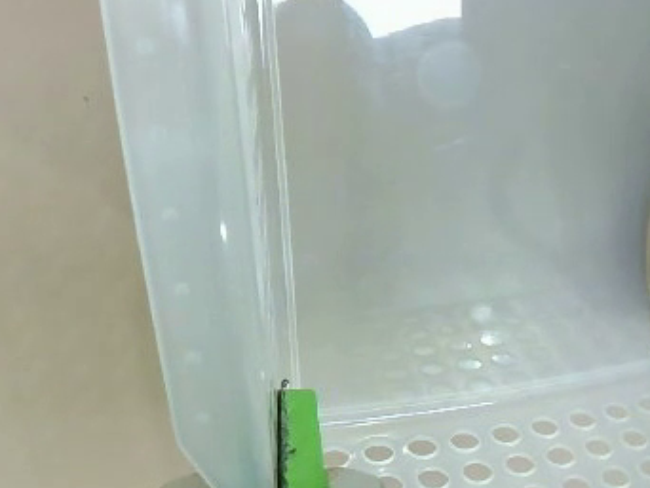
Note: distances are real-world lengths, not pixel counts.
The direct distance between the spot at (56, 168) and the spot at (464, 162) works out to 12.9 cm.
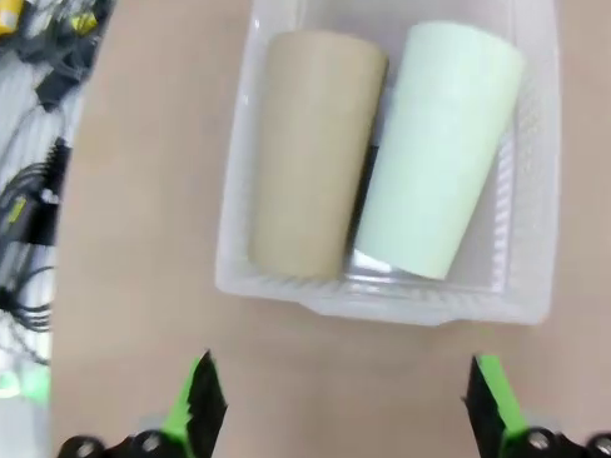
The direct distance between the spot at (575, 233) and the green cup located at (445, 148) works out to 15.0 cm.
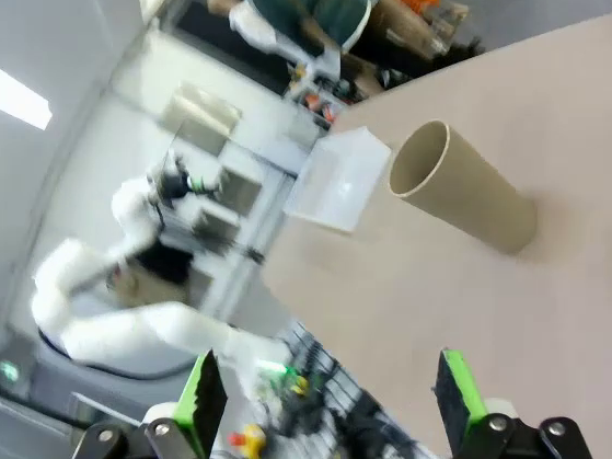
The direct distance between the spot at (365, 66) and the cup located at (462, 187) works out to 234.3 cm.
